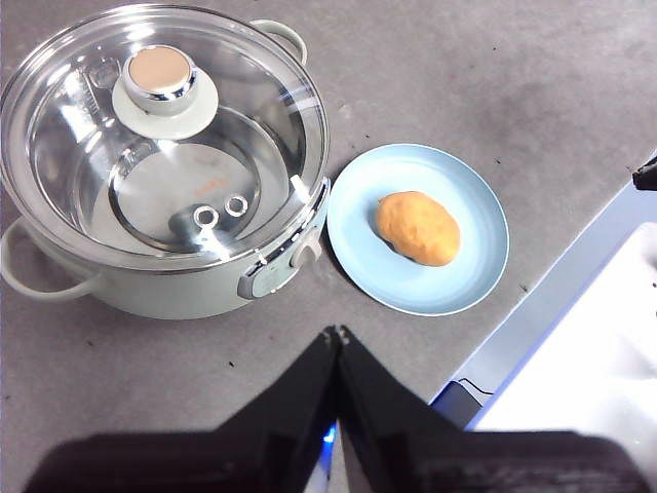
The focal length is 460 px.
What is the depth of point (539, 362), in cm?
47.7
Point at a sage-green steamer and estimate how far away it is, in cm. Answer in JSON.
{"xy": [153, 293], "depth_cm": 34.1}
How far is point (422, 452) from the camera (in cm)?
5.4
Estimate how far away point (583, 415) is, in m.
0.460
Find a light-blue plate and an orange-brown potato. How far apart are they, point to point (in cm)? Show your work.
Light-blue plate: pixel (482, 273), depth ≈ 49.1 cm
Orange-brown potato: pixel (418, 227), depth ≈ 45.9 cm
Gap across the image ≈ 8.7 cm
Depth gap = 49.1 - 45.9 = 3.2 cm
Total distance = √(gap across the image² + depth gap²) = √(8.7² + 3.2²) = 9.3 cm
